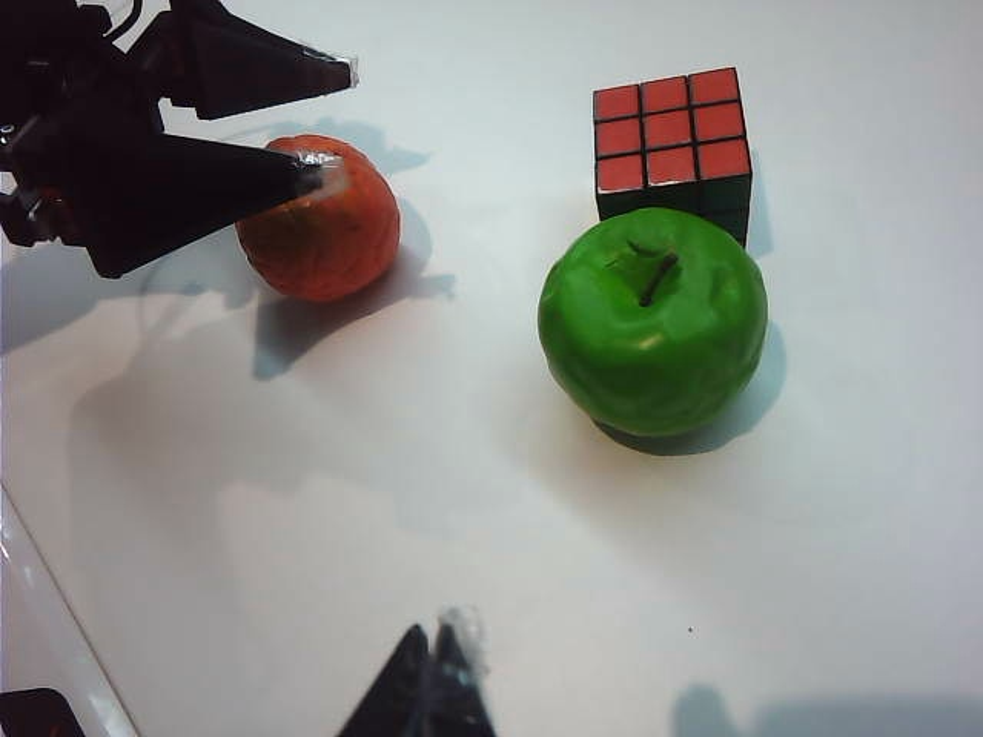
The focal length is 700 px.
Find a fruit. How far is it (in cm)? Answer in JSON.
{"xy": [318, 246], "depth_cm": 29.3}
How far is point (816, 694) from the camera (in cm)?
22.5
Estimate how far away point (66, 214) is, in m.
0.236
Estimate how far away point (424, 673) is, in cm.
9.1
